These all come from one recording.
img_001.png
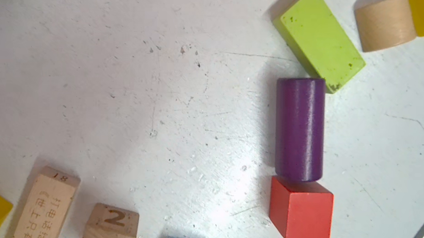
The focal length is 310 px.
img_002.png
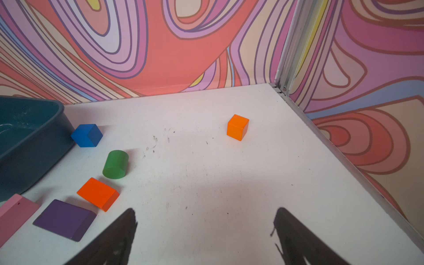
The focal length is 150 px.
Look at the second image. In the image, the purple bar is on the left.
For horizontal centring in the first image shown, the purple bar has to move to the left.
